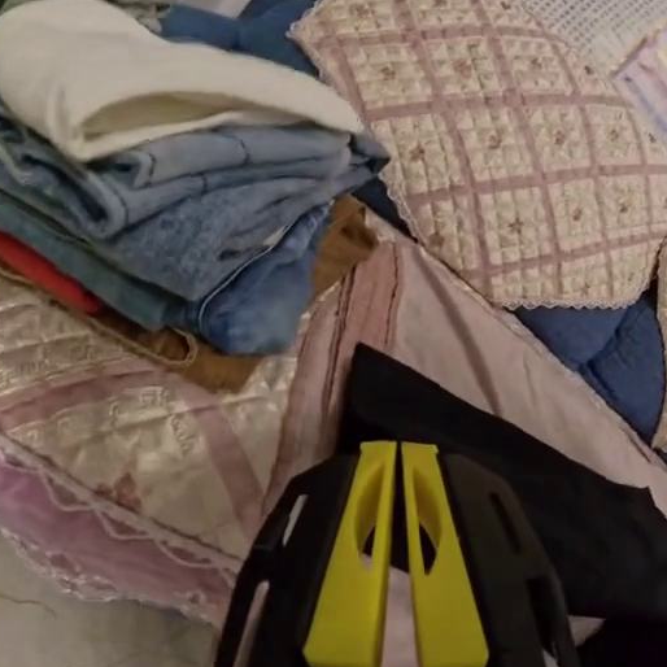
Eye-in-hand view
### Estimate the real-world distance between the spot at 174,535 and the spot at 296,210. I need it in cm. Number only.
30.5

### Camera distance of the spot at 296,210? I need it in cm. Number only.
34.2

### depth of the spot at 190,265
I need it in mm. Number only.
207

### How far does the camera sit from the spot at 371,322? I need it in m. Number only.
0.585

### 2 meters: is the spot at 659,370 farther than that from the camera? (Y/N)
N

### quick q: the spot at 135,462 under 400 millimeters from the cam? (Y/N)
Y

